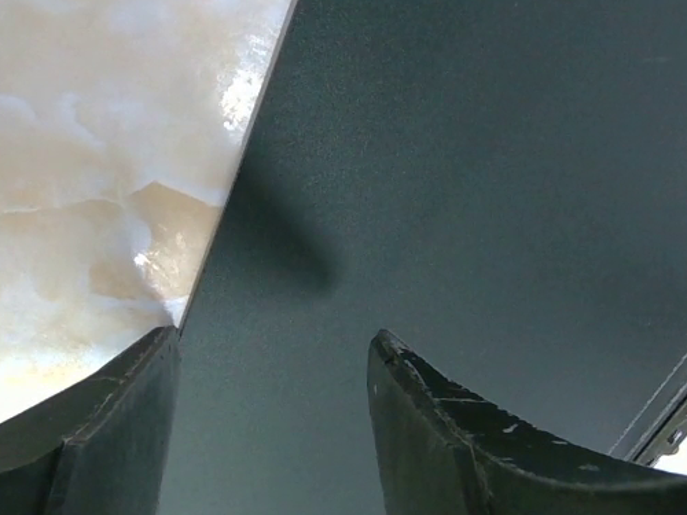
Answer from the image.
> Work out how far the spot at <507, 0> is from the camera's viewpoint.
Close to 144 mm.
> From the camera, how far is the spot at <613, 278>?
Maybe 225 mm.
> Is distance camera to the spot at <68, 183> smaller than 170 mm? Return a boolean.
True
> I want to know how far the spot at <85, 106> is from the camera.
110 mm, roughly.
> How far are the spot at <613, 278> and the spot at <507, 0> from each other?
Around 120 mm, point to point.
> Does the camera see the spot at <651, 357> at a greater distance than the spot at <426, 8>? Return a boolean.
True
> What depth would a depth sensor at the camera report for the spot at <628, 29>?
Around 167 mm.
> Next, the distance between the spot at <628, 29> and the spot at <68, 183>.
Estimated: 147 mm.
